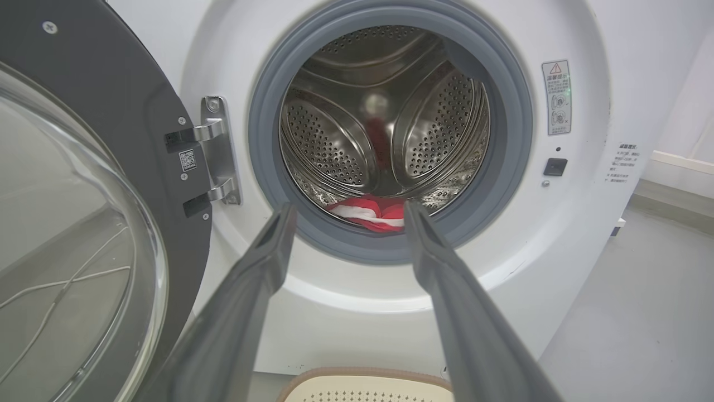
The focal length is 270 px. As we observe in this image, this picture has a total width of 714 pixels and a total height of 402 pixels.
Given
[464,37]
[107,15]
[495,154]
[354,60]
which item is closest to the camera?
[107,15]

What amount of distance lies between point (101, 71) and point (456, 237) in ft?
1.35

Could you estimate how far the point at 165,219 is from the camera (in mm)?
279

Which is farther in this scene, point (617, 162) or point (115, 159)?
point (617, 162)

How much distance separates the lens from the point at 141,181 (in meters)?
0.25

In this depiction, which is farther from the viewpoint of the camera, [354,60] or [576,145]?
[354,60]

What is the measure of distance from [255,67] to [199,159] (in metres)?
0.12

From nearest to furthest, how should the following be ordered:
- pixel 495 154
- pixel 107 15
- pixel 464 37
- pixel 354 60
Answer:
pixel 107 15 < pixel 464 37 < pixel 495 154 < pixel 354 60

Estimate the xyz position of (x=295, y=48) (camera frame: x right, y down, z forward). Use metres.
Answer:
(-0.064, -0.156, 0.293)

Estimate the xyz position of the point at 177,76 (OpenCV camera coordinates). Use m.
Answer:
(-0.193, -0.128, 0.294)

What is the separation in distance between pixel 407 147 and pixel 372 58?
23.9cm

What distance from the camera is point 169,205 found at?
0.28 m

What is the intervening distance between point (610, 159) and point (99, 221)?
521 millimetres

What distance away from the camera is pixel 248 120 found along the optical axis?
334 mm

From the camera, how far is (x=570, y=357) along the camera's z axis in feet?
2.01

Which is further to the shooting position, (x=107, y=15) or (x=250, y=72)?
(x=250, y=72)

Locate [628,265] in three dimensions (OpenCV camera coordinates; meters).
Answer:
(0.917, 0.238, 0.886)

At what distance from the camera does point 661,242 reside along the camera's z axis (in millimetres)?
1002

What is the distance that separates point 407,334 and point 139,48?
512 millimetres

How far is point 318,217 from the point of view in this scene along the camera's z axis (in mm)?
441

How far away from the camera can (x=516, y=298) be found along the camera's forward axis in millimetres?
413

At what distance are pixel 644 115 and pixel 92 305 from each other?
0.58 m

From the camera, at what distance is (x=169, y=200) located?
0.28 meters
